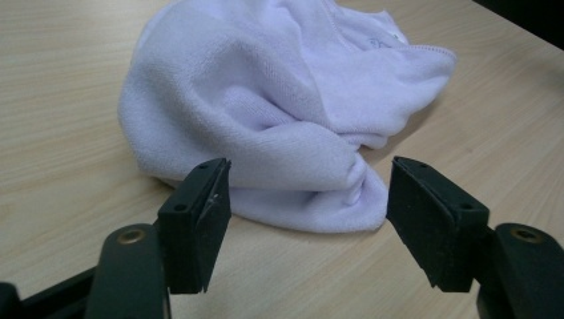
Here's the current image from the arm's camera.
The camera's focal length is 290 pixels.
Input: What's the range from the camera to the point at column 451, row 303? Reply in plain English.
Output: The distance between the camera and the point at column 451, row 303 comes out to 16.5 cm.
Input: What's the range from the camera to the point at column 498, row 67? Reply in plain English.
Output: The distance between the camera and the point at column 498, row 67 comes out to 37.8 cm.
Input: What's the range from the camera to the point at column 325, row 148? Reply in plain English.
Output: The distance between the camera and the point at column 325, row 148 comes out to 15.2 cm.
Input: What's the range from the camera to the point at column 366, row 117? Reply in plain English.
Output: The distance between the camera and the point at column 366, row 117 comes out to 21.3 cm.
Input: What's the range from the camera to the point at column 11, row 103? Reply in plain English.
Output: The distance between the camera and the point at column 11, row 103 comes out to 18.3 cm.
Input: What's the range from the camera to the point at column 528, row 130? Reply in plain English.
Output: The distance between the camera and the point at column 528, row 130 comes out to 29.7 cm.
